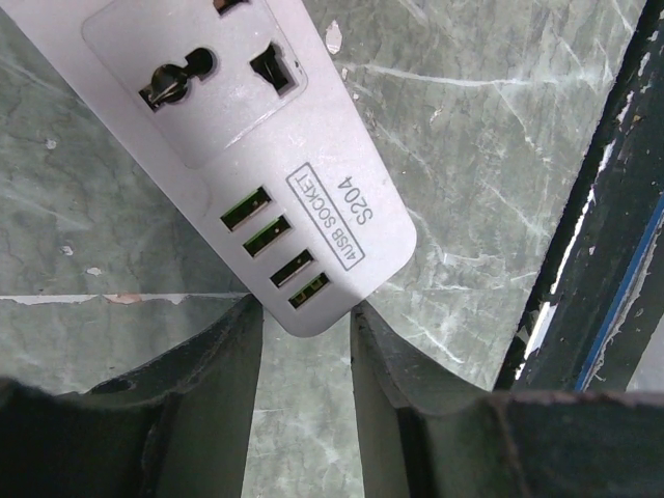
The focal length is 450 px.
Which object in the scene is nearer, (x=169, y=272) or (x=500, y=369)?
(x=169, y=272)

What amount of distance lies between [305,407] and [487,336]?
0.10 m

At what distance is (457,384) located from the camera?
7.9 cm

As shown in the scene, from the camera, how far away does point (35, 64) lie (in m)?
0.10

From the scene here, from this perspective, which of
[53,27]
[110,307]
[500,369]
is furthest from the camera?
[500,369]

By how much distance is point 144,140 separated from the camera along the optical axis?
0.320 feet

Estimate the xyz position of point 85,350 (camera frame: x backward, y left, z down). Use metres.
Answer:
(-0.134, 0.075, 0.031)

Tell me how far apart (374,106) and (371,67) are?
0.01 m

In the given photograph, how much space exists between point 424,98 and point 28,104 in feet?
0.38

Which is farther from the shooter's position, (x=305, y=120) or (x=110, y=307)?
(x=110, y=307)

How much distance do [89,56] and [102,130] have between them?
0.099 feet

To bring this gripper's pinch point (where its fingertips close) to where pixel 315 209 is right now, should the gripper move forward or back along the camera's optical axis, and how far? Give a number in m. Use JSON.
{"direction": "back", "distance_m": 0.027}

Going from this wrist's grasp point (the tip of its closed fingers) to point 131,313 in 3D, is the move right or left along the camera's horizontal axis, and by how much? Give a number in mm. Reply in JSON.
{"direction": "left", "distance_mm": 53}

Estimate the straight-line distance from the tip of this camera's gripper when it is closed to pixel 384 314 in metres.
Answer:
0.05

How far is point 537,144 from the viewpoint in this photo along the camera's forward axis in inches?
7.34

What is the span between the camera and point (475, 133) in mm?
170

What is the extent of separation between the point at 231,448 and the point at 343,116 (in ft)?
0.28

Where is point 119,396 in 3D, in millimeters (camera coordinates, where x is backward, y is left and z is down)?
(-67, 32, 23)

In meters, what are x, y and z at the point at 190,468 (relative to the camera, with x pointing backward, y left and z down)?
(-0.069, 0.022, 0.034)

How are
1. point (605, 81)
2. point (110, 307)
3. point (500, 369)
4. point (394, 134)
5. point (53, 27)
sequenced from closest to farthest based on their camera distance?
point (53, 27), point (110, 307), point (394, 134), point (605, 81), point (500, 369)

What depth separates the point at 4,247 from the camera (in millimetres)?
114

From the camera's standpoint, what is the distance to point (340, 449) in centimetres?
20.6

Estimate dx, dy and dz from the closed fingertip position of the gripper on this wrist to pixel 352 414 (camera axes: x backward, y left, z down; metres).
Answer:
(-0.051, -0.018, 0.056)

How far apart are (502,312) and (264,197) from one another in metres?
0.15

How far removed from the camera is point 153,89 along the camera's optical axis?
9.4 cm

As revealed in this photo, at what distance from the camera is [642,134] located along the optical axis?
0.21 meters

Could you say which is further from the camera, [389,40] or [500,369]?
[500,369]
